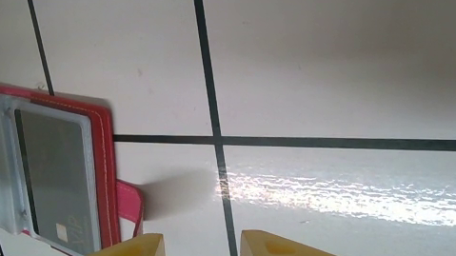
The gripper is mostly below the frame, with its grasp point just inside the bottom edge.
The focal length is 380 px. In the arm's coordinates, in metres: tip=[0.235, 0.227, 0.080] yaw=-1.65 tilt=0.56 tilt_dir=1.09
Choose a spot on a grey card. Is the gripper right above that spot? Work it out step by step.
Grey card: pixel (59, 171)
Going straight down, the gripper lands at: (287, 160)
Error right in the picture ≈ -0.127 m
Error up in the picture ≈ -0.027 m
Picture right, in the arm's axes = (cos(yaw), sin(yaw)) = (cos(-1.65), sin(-1.65)) = (-0.079, -0.997)
Picture up, in the arm's axes = (-sin(yaw), cos(yaw)) = (0.997, -0.079)
Move = error right × picture right + error up × picture up = -0.127 × (-0.079, -0.997) + (-0.027) × (0.997, -0.079) = (-0.017, 0.129) m
New position = tip + move = (0.235, 0.227) + (-0.017, 0.129) = (0.218, 0.356) m
Length of the move = √((-0.017)² + 0.129²) = 0.130 m
Lined up (within 0.02 m)? 0.130 ≥ 0.02, so no
